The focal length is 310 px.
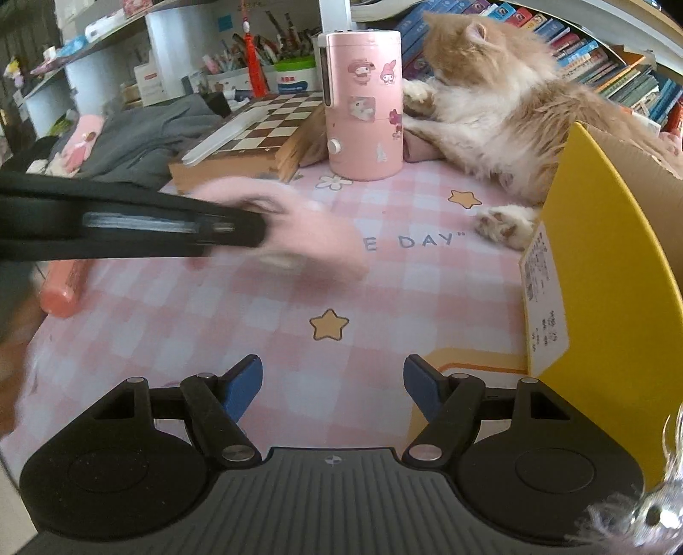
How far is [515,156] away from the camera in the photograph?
0.266 metres

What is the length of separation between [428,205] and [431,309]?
0.127 meters

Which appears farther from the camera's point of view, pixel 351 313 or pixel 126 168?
pixel 126 168

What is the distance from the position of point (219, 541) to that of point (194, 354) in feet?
0.603

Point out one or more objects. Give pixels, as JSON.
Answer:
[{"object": "yellow box", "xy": [605, 273]}]

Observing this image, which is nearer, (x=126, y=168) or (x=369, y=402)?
(x=369, y=402)

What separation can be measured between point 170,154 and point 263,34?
435 mm

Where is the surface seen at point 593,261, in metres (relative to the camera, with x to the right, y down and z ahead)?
(0.111, -0.010, 0.101)

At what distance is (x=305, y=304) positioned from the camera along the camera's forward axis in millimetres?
222

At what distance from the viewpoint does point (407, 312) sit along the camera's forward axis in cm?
20.9

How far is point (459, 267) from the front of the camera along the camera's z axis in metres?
0.233

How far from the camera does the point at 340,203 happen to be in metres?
0.304

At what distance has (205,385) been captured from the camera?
3.28 inches

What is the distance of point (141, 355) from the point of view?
20.1cm

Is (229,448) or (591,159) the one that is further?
(591,159)

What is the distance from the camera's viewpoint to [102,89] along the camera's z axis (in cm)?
65.4

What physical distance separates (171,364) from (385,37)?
32.1 cm

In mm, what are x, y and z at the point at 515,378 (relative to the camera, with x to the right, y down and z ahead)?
(114, 58, 166)
